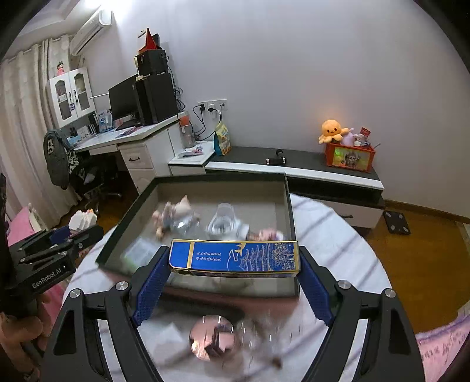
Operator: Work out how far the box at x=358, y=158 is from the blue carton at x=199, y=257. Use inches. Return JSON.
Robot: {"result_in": 46.7}
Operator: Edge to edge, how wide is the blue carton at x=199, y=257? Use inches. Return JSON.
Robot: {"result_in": 0.8}
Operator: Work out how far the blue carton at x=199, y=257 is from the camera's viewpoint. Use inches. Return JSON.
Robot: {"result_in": 4.0}
